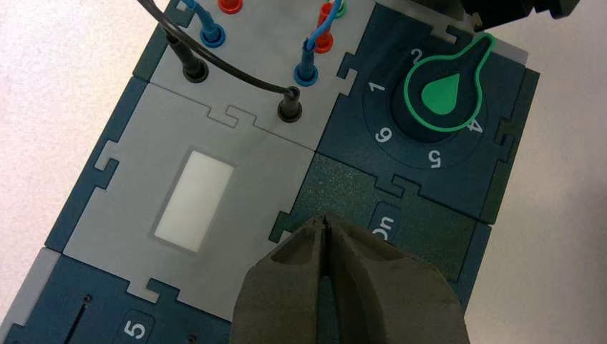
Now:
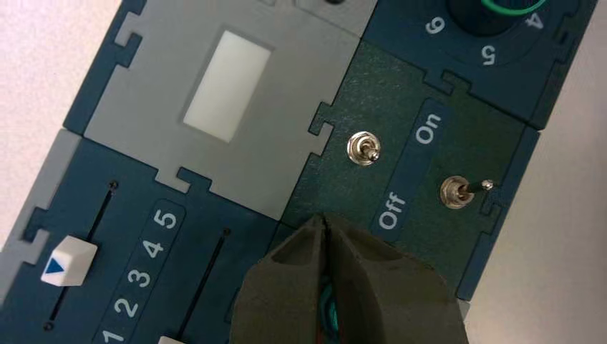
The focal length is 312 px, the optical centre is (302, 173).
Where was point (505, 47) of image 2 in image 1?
[449, 151]
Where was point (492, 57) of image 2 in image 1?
[438, 161]
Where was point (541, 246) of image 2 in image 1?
[524, 320]
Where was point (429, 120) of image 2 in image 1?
[383, 222]
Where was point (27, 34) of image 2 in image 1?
[29, 138]
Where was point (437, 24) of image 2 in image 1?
[385, 133]
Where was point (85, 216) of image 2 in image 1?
[59, 330]
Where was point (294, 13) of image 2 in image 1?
[254, 133]
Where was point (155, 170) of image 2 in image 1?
[127, 282]
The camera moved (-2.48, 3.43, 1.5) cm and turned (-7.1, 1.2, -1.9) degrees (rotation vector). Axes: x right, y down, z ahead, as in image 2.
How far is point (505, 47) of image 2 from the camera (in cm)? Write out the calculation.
Same point in image 1: (449, 151)
Lens distortion: small
Without the rotation = (449, 151) rotated by (7.1, -1.2, 1.9) degrees = (445, 117)
Shift in y = 117 − 47 = 70 px
Pixels from centre = 117 − 173 = -56 px
Depth = (focal length × move down − pixels from centre × move ahead) ÷ shift = (312 × 3.43 − (-56) × 1.5) ÷ 70 = (1070.16 − (-84)) ÷ 70 = 1154.16 ÷ 70 = 16.5 cm
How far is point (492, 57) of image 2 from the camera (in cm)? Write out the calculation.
Same point in image 1: (438, 161)
Lens distortion: small
Without the rotation = (438, 161) rotated by (7.1, -1.2, 1.9) degrees = (433, 127)
Shift in y = 127 − 57 = 70 px
Pixels from centre = 127 − 173 = -46 px
Depth = (focal length × move down − pixels from centre × move ahead) ÷ shift = (312 × 3.43 − (-46) × 1.5) ÷ 70 = (1070.16 − (-69)) ÷ 70 = 1139.16 ÷ 70 = 16.3 cm
